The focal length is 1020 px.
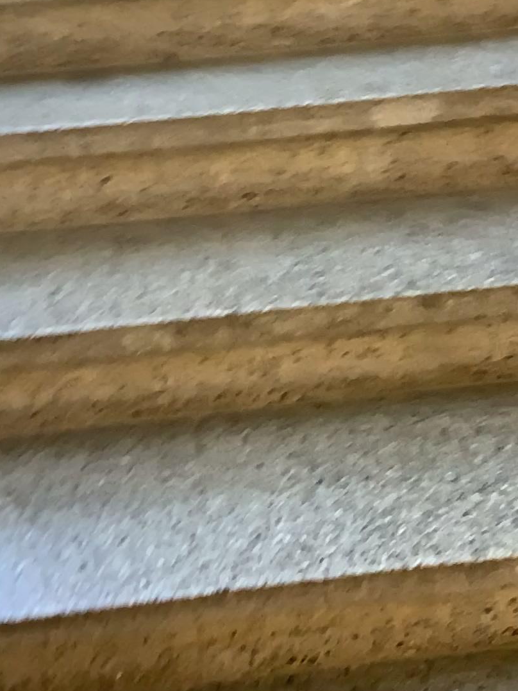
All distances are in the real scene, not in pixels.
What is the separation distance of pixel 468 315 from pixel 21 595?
0.63m

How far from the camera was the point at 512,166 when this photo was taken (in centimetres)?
153

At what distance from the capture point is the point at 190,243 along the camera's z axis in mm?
1467

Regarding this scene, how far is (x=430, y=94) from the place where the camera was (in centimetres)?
147

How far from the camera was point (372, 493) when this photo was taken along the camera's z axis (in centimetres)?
118

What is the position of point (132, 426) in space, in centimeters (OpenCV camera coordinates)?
(-17, 11, 137)

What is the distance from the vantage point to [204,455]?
129 centimetres

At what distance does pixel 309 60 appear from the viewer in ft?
5.50

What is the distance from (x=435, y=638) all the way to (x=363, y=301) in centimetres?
41

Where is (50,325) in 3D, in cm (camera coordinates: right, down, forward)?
(-26, -3, 129)

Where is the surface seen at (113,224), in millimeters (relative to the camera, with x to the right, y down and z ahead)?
(-221, -185, 1564)

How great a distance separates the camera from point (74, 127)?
1477 millimetres

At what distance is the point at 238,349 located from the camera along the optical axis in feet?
4.37

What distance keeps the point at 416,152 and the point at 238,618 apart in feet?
2.45

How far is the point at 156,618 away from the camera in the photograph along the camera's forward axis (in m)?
1.14
